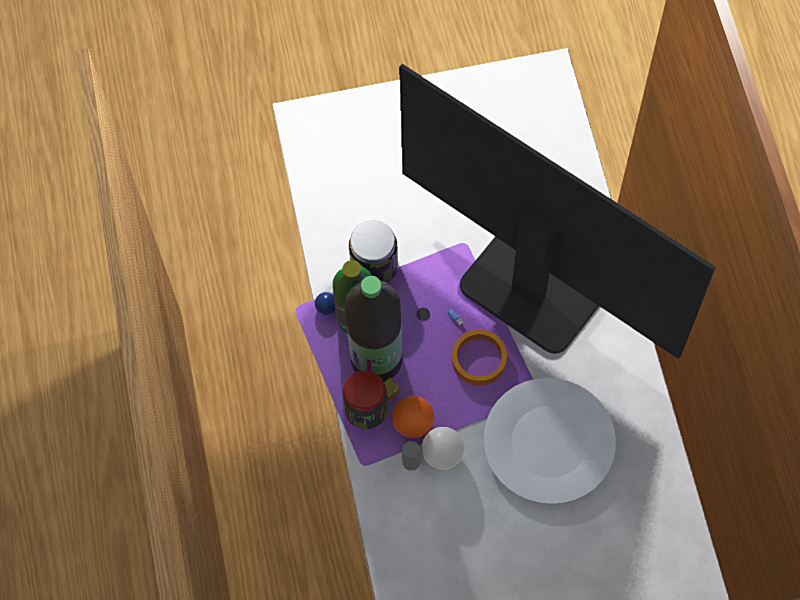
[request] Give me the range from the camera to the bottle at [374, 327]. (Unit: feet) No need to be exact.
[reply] 8
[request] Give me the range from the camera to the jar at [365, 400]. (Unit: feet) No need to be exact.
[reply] 9
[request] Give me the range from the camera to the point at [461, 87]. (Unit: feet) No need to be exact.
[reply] 10
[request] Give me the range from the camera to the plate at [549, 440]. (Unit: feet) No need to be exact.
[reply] 9
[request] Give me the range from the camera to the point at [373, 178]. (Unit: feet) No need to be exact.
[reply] 10
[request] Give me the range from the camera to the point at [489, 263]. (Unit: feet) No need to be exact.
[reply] 9
